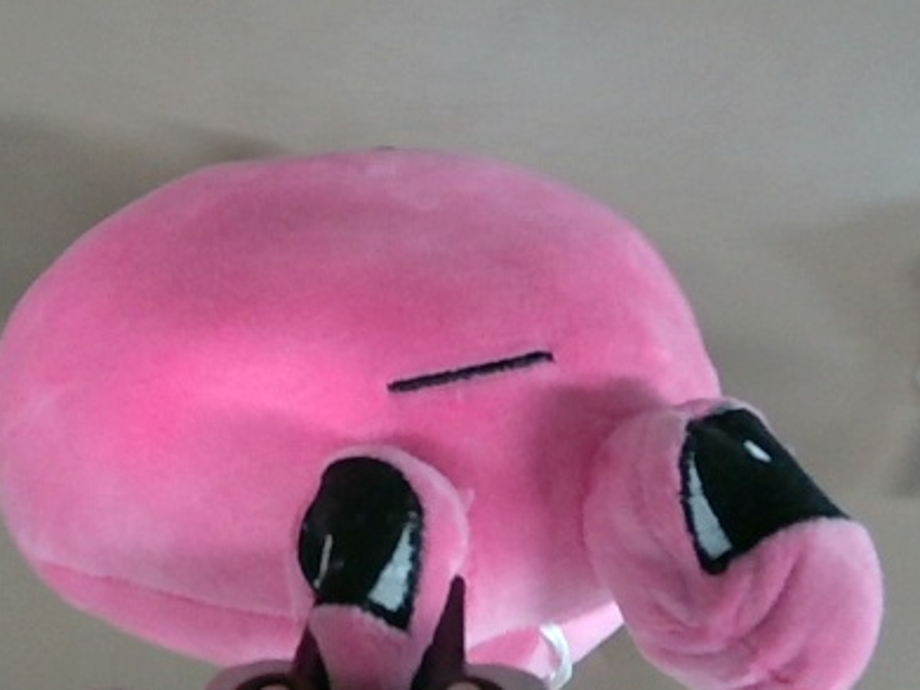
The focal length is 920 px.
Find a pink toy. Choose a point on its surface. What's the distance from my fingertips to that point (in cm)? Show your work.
Where the fingertips would meet: at (390, 661), depth ~ 16.4 cm
Pink toy: at (311, 389), depth ~ 17.0 cm
Forward = object depth - fingertip depth = 17.0 - 16.4 = 0.6 cm
Right of the fingertips ~ -1.5 cm
Down from the fingertips ~ -4.9 cm
Distance = sqrt(forward**2 + right**2 + down**2) = sqrt(0.6**2 + (-1.5)**2 + (-4.9)**2) = 5.2 cm
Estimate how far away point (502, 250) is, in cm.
19.0
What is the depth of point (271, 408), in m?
0.170
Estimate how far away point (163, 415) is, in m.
0.170
